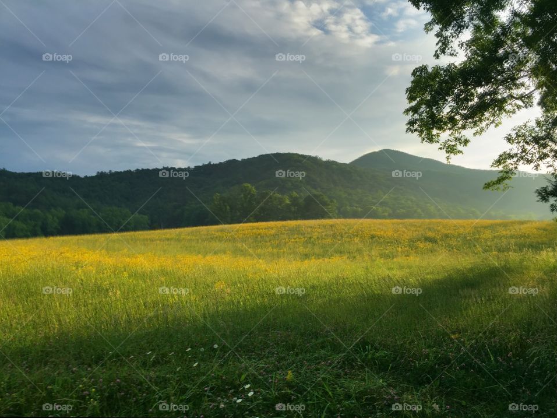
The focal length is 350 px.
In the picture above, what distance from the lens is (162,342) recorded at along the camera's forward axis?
6.87 m

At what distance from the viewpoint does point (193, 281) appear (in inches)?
449

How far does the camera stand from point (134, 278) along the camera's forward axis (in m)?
11.8

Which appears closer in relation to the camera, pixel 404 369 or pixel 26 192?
pixel 404 369

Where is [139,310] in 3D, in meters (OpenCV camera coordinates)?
(-3.45, 2.52, 8.58)

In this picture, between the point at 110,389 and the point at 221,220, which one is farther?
the point at 221,220

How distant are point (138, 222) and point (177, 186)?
11.9 metres

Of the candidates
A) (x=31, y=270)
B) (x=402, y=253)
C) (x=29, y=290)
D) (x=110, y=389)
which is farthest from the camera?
(x=402, y=253)

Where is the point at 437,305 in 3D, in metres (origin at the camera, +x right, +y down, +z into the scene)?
(3.98, 2.41, 8.66)

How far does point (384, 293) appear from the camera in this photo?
986cm

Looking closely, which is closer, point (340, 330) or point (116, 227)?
point (340, 330)

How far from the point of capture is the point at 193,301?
9253 mm

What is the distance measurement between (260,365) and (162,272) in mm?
7722

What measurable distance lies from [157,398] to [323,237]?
22645 mm

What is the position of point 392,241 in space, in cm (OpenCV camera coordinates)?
(778, 223, 2358)

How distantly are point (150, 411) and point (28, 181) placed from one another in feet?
256

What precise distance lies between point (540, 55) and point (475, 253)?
9.25 metres

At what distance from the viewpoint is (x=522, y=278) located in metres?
9.81

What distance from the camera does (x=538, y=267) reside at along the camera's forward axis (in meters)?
11.2

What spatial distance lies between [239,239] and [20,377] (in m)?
22.9

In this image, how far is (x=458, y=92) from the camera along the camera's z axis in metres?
12.3

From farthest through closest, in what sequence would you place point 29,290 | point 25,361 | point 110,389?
point 29,290, point 25,361, point 110,389

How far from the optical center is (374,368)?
619 centimetres
